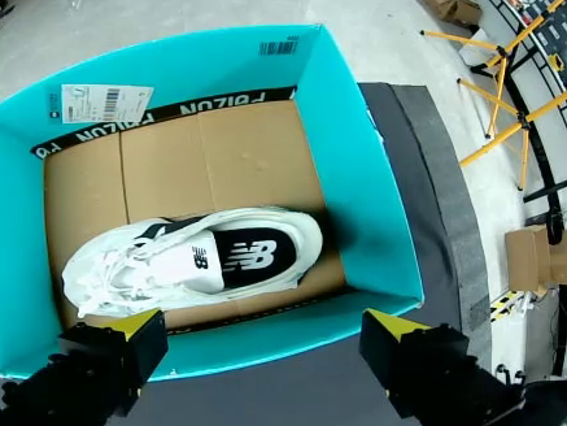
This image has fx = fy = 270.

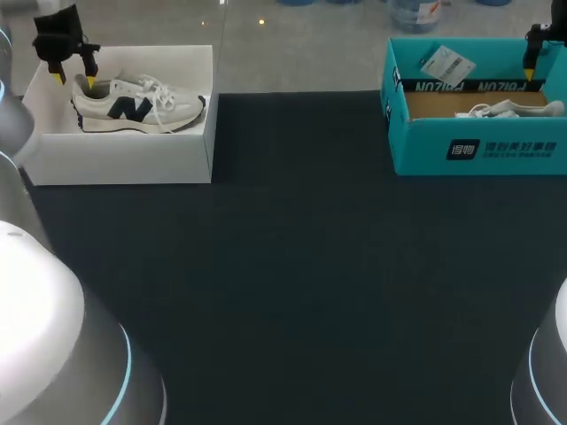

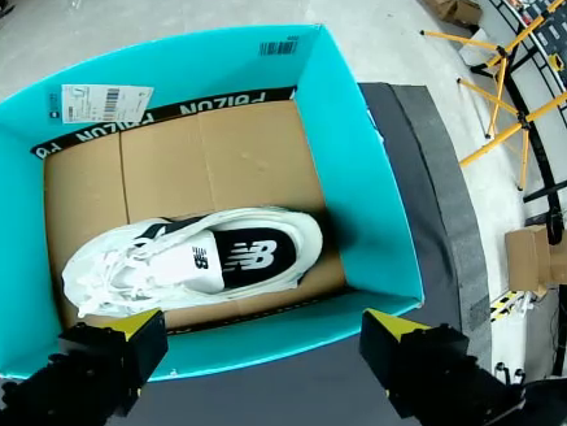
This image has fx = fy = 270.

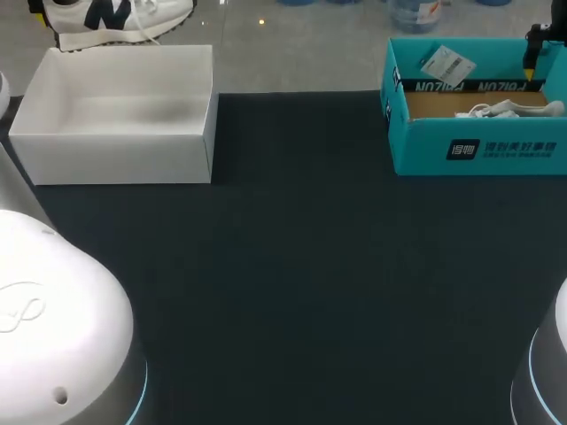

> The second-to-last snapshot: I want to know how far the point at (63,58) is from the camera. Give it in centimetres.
I'd estimate 110.0 cm.
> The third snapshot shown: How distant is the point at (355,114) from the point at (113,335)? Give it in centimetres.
Estimated: 24.2 cm.
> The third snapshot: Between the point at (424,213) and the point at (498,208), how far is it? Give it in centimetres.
Straight line: 162.0 cm.
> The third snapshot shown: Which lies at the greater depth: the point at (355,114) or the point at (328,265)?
Looks like the point at (328,265).
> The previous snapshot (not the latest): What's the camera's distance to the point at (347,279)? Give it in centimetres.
Approximately 32.8 cm.
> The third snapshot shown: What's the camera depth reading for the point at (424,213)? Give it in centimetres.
I'd estimate 38.9 cm.
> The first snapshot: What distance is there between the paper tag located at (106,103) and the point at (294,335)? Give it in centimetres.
Close to 31.2 cm.
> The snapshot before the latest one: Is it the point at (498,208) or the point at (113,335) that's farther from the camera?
The point at (498,208).
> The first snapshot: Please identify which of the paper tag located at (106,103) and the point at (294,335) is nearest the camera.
The point at (294,335) is nearer.
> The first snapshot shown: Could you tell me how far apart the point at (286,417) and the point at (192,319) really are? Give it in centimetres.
Around 18.7 cm, point to point.
